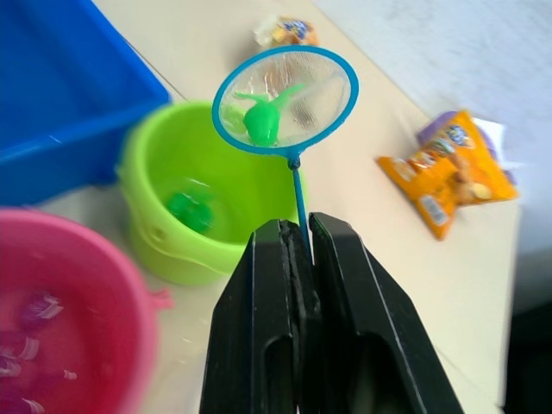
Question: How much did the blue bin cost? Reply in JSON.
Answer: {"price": null, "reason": "The photo can't show what it cost."}

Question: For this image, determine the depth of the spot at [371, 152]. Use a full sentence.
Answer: The camera sees the spot at [371, 152] at a depth of 47.3 cm.

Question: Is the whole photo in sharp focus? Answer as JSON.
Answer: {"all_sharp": false, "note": "Parts of the photo, such as the pink container, are blurry."}

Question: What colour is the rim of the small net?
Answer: The rim of the net is blue.

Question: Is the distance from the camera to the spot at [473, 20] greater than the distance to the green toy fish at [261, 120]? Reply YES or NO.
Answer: YES

